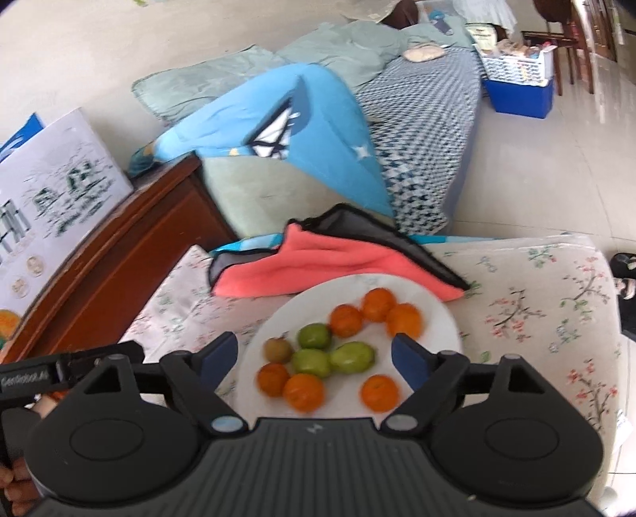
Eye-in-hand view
| depth reading for the point at x=377, y=87 | 86.6 centimetres. |
| depth reading for the point at x=148, y=300 | 42.5 centimetres. |
| depth reading for the point at x=202, y=393 | 6.7 centimetres. |
| depth reading for the point at x=193, y=494 | 3.5 centimetres. |
| depth reading for the point at x=349, y=214 | 37.2 centimetres. |
| depth reading for the point at x=227, y=286 | 38.9 centimetres. |
| distance from the point at x=272, y=387 to the point at x=193, y=494 | 21.3 centimetres. |
